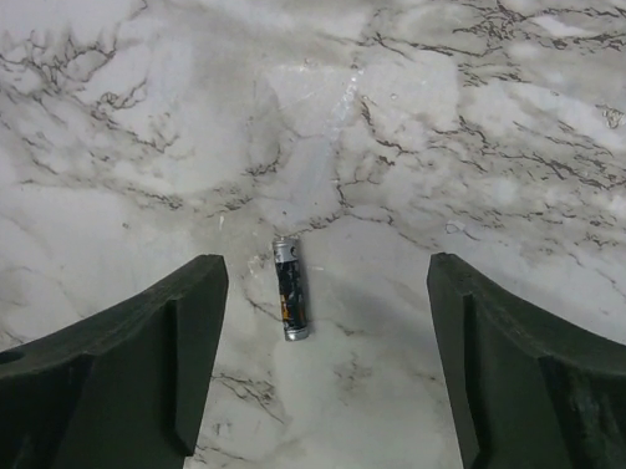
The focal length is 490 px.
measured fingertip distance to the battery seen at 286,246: 61 mm
